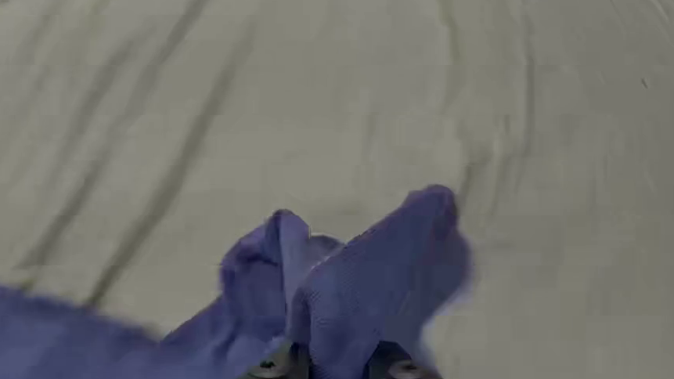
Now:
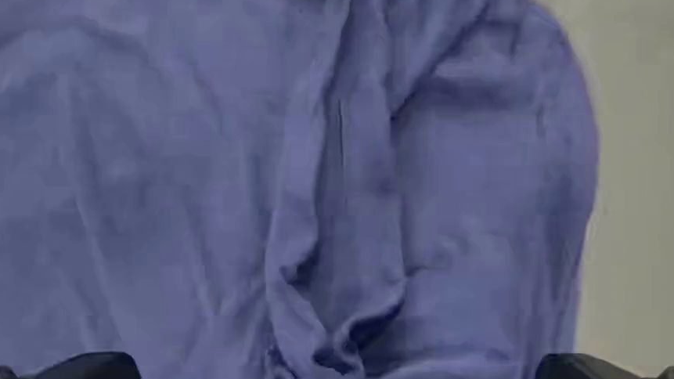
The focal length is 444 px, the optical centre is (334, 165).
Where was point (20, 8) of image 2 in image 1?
out of view
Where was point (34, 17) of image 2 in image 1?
out of view
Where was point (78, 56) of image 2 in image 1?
out of view
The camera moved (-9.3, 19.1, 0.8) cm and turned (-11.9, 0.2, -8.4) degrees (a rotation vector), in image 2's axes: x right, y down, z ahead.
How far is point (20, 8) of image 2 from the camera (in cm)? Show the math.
Same point in image 1: out of view, so can't triangulate
Estimated depth ~ 31.3 cm
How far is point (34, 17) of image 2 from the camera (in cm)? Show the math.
Same point in image 1: out of view, so can't triangulate
Estimated depth ~ 30.5 cm
